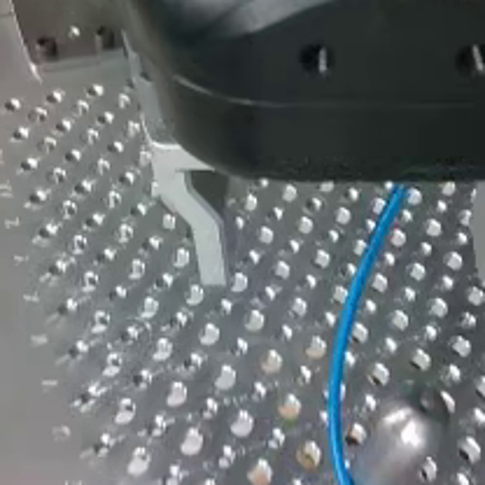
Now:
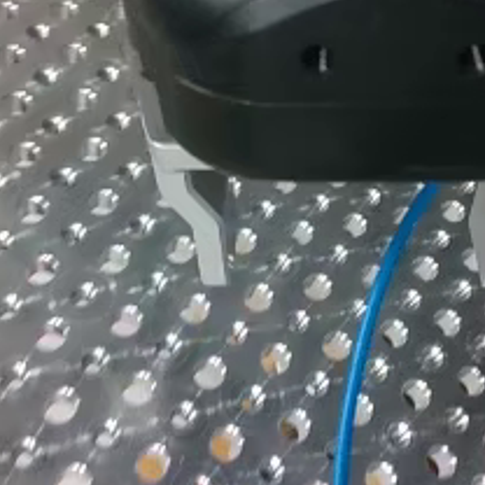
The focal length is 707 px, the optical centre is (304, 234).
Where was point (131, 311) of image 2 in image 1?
[164, 342]
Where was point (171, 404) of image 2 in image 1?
[199, 403]
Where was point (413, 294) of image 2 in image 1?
[371, 304]
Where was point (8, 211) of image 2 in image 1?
[70, 285]
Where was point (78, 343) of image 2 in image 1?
[130, 369]
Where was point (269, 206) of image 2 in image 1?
[255, 254]
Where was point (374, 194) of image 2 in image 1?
[334, 234]
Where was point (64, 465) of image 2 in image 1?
[131, 450]
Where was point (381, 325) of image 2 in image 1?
[347, 329]
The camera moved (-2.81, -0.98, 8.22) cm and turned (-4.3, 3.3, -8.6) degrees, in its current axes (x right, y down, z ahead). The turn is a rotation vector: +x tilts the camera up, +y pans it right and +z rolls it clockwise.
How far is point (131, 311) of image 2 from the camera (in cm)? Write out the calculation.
In image 1: (164, 342)
Lens distortion: small
With the camera's turn undone = (164, 342) rotated by (4.3, -3.3, 8.6) degrees = (112, 264)
Disparity in y = 264 - 311 = -47 px
Pixels from centre = 264 - 234 = 30 px
Depth = (focal length · move down - pixels from centre · move ahead) / disparity = (707 · (-0.98) - 30 · 8.22) / (-47) = (-692.86 - 246.6) / (-47) = -939.46 / (-47) = 20.0 cm
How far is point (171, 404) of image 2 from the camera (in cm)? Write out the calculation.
In image 1: (199, 403)
Lens distortion: small
With the camera's turn undone = (199, 403) rotated by (4.3, -3.3, 8.6) degrees = (139, 329)
Disparity in y = 329 - 404 = -75 px
Pixels from centre = 329 - 234 = 95 px
Depth = (focal length · move down - pixels from centre · move ahead) / disparity = (707 · (-0.98) - 95 · 8.22) / (-75) = (-692.86 - 780.9) / (-75) = -1473.76 / (-75) = 19.7 cm
